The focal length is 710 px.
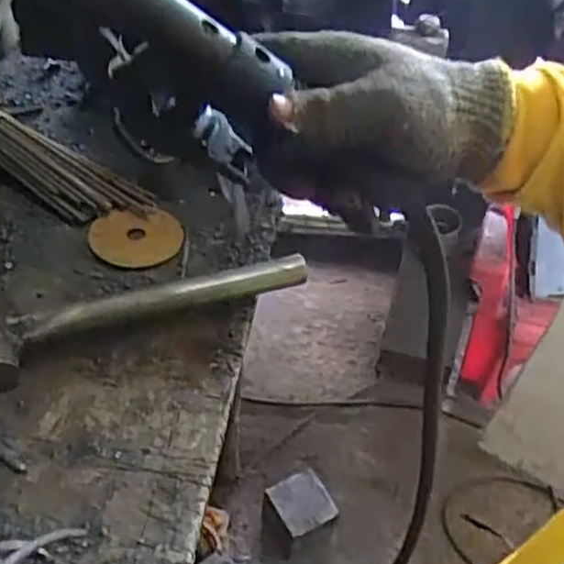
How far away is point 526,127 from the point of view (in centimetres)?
35.5

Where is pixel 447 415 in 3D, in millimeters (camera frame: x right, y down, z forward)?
(330, 266, 1454)

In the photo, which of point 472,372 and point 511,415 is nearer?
point 511,415

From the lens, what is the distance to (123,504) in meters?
0.427

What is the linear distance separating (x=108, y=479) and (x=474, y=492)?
1.093 meters

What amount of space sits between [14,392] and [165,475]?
11.9 centimetres

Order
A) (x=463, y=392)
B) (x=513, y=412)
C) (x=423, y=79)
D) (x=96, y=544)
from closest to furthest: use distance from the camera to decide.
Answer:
(x=423, y=79) → (x=96, y=544) → (x=513, y=412) → (x=463, y=392)

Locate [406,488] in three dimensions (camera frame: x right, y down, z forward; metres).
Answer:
(0.236, 0.392, 1.389)

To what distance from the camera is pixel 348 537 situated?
4.323ft

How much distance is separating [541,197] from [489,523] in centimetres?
111.5

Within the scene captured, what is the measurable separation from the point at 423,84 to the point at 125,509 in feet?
0.959

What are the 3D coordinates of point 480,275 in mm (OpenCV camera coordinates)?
(387, -13, 1416)

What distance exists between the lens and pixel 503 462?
1398mm

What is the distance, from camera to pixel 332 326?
5.222ft

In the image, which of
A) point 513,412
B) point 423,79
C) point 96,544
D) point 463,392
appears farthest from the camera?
point 463,392

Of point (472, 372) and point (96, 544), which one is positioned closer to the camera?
point (96, 544)

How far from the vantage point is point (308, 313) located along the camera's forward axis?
160.7 centimetres

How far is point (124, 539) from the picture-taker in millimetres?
413

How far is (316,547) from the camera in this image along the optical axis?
129.5 centimetres

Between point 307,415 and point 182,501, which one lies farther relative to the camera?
point 307,415

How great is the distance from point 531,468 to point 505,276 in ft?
1.191

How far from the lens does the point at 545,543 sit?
0.326 m

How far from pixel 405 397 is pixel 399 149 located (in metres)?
1.189
